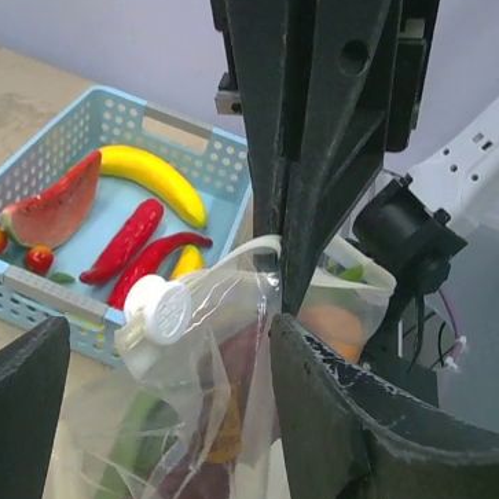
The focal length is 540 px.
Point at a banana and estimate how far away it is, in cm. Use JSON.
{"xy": [134, 164], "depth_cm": 60.0}
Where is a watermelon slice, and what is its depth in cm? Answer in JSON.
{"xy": [48, 217], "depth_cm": 49.2}
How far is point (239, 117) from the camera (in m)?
0.79
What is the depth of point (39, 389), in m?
0.12
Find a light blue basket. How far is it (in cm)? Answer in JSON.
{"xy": [106, 116], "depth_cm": 61.7}
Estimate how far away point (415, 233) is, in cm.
44.3
